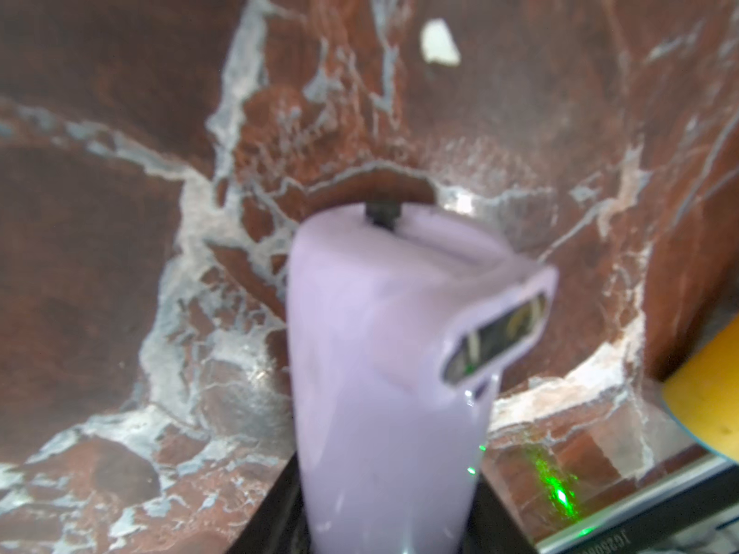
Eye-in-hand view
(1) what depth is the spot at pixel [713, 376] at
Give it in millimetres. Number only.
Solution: 80
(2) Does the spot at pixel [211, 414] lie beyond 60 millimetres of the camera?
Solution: Yes
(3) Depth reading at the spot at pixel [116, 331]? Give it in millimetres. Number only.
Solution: 72
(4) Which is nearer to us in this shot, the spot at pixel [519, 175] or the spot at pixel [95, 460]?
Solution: spot at pixel [519, 175]
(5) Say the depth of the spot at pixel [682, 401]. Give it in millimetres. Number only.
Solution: 87
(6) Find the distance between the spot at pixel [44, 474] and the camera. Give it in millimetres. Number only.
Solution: 90
